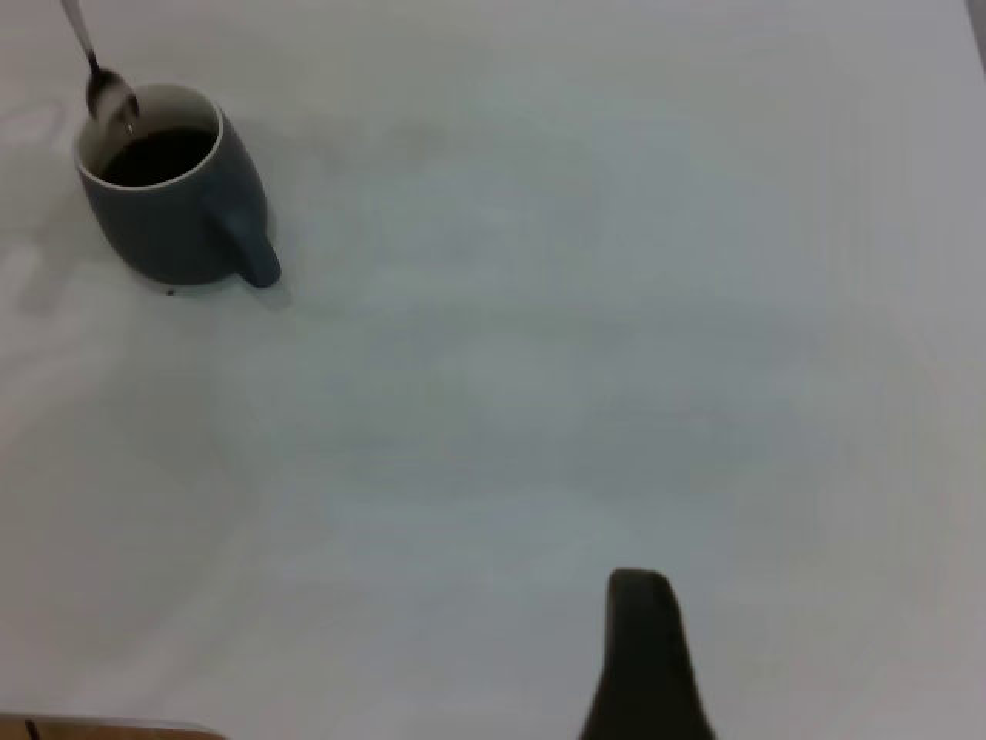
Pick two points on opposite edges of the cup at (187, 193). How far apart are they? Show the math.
True size ≈ 9.0 cm
Endpoints: (106, 235), (251, 162)
Apparent size = √((251 − 106)² + (235 − 162)²) = 162 px
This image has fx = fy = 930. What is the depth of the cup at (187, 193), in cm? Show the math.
Distance = focal length × true size / apparent size = 930 × 9.0 / 162 = 51.7 cm
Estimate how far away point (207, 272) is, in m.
0.552
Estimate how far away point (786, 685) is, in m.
0.448
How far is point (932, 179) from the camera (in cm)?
60.5
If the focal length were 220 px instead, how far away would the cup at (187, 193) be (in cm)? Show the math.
Distance = focal length × true size / apparent size = 220 × 9.0 / 162 = 12.2 cm
